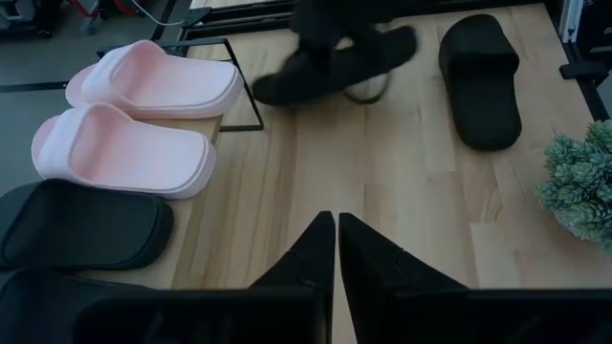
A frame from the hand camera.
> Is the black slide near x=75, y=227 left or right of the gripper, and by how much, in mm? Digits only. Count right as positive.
-242
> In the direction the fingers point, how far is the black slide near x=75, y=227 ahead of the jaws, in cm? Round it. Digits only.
17
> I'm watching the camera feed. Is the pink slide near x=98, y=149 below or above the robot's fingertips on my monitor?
above
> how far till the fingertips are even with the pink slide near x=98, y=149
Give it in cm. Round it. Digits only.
23
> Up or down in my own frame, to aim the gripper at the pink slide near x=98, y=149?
down
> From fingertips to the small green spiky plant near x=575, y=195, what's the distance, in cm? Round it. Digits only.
34
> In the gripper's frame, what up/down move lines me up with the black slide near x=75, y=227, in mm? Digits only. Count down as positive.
98
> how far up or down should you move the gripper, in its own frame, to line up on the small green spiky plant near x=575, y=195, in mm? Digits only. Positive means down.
74
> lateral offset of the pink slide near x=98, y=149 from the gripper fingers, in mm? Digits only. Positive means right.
-244
